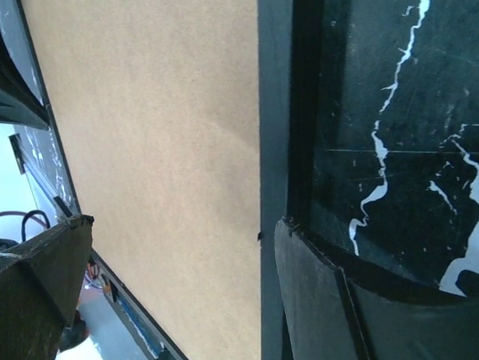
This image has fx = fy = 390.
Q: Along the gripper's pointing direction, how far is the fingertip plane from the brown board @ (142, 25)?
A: 11.6 centimetres
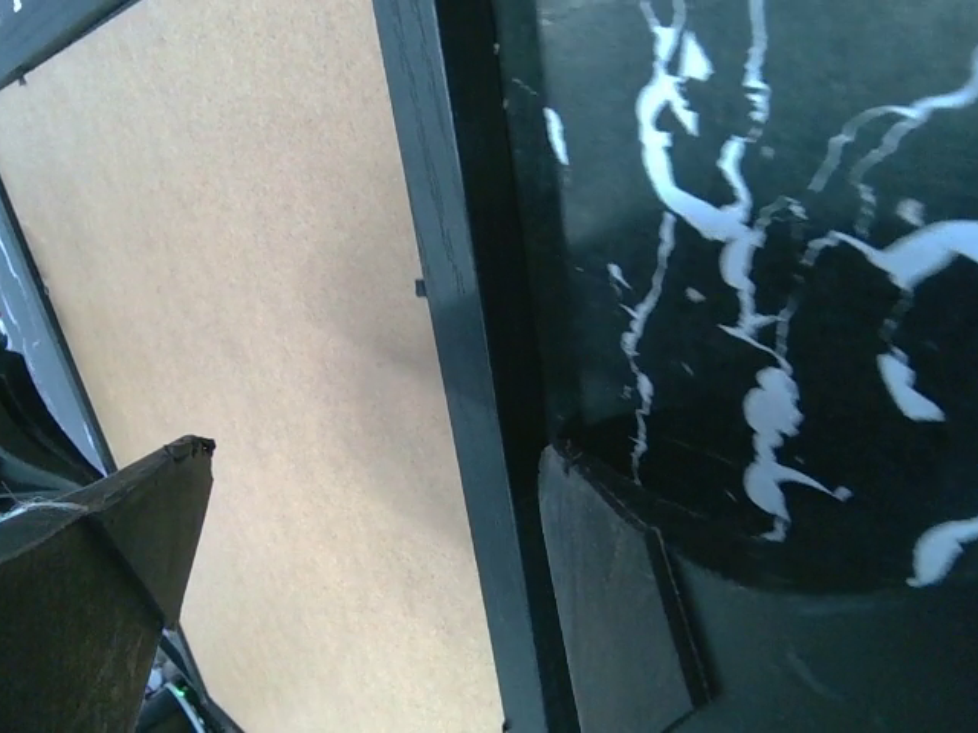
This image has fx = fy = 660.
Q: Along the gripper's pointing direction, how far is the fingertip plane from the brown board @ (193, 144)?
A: 10.8 centimetres
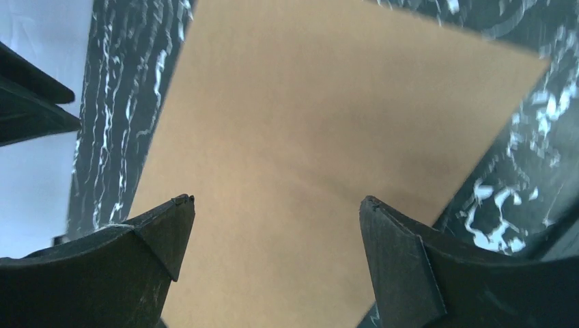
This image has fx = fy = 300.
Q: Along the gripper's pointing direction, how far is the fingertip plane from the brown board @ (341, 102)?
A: 9.8 centimetres
